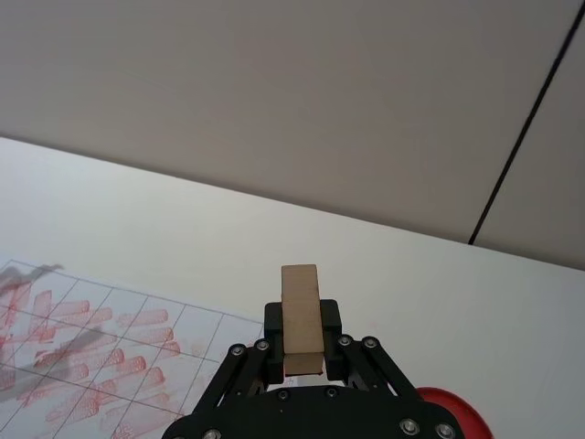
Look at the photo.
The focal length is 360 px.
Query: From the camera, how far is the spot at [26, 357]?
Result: ~10.2 inches
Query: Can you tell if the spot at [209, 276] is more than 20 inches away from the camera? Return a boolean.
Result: false
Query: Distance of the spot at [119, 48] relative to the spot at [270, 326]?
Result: ~13.3 inches
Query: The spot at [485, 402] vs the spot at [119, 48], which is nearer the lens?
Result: the spot at [485, 402]
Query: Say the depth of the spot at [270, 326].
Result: ~6.3 inches
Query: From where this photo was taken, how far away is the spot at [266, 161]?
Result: ~15.3 inches
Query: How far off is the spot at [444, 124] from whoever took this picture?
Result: ~11.9 inches
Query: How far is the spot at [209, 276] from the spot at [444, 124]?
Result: ~9.5 inches
